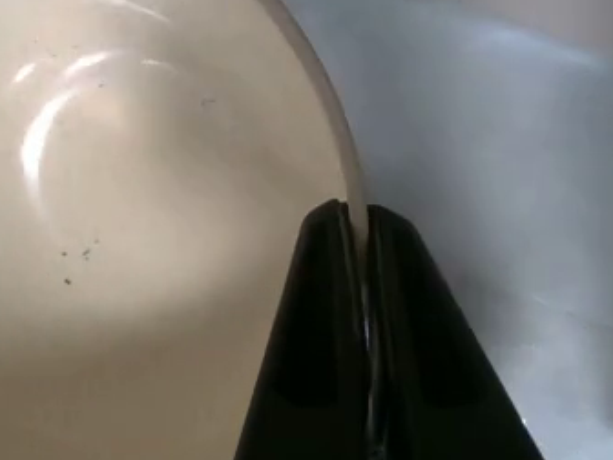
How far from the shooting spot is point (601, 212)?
553 millimetres

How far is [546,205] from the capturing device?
1.839ft

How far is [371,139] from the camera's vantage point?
0.585 m

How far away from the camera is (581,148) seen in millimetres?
548

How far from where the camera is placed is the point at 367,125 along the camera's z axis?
0.585 metres

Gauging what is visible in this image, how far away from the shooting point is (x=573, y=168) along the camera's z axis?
0.551 m

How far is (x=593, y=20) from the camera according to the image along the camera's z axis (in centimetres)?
48.9

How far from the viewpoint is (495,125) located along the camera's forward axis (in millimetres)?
557

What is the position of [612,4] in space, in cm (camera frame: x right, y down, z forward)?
(25.1, -18.5, 48.5)

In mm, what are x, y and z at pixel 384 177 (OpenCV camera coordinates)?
(78, -51, 593)

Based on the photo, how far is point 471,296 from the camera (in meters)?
0.607
